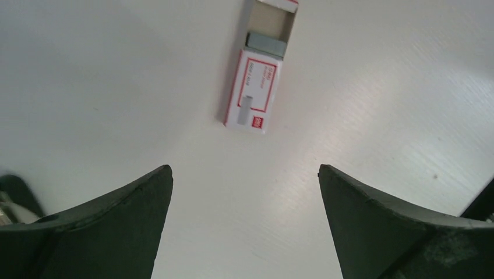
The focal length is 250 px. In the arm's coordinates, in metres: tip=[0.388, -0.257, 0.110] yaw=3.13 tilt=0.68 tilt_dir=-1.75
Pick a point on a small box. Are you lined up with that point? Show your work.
Small box: pixel (256, 81)
Spot straight below the gripper: (233, 138)
Offset right in the image ≈ 0.020 m
Offset up in the image ≈ 0.053 m
Image right, in the arm's axes = (cos(yaw), sin(yaw)) = (cos(3.13), sin(3.13)) = (-1.000, 0.012)
Image up, in the arm's axes = (-sin(yaw), cos(yaw)) = (-0.012, -1.000)
Move = offset right × image right + offset up × image up = 0.020 × (-1.000, 0.012) + 0.053 × (-0.012, -1.000) = (-0.021, -0.053) m
Target = tip + move = (0.388, -0.257) + (-0.021, -0.053) = (0.367, -0.310) m
Distance to move = √((-0.021)² + (-0.053)²) = 0.057 m
Lined up (within 0.02 m)? 0.057 ≥ 0.02, so no
